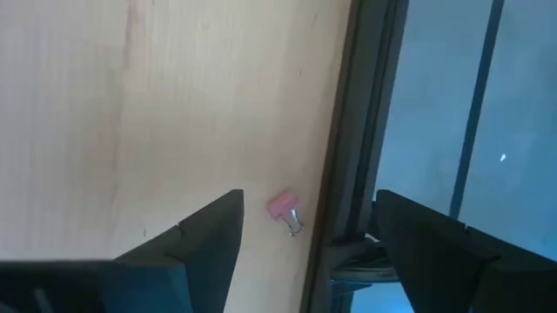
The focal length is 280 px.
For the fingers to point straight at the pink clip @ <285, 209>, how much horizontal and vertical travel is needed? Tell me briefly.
Adjust 6 millimeters to the left and 23 millimeters down.
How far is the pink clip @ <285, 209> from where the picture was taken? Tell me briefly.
About 148 millimeters.
